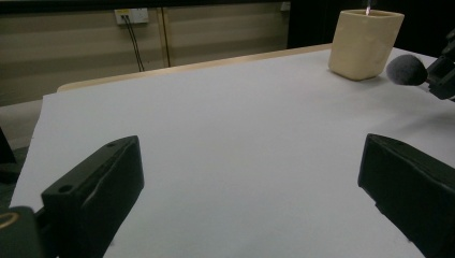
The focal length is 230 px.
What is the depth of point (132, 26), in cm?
132.7
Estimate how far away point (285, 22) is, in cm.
181.6
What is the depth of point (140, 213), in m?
0.20
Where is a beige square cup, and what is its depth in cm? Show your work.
Pixel: (365, 32)
Edge pixels: (334, 35), (390, 50)
Apparent size = √((390 − 334)² + (50 − 35)²) = 58 px
Actual size ≈ 9.8 cm
Distance from the camera = focal length × actual size ÷ apparent size = 230 × 9.8 ÷ 58 = 38.9 cm
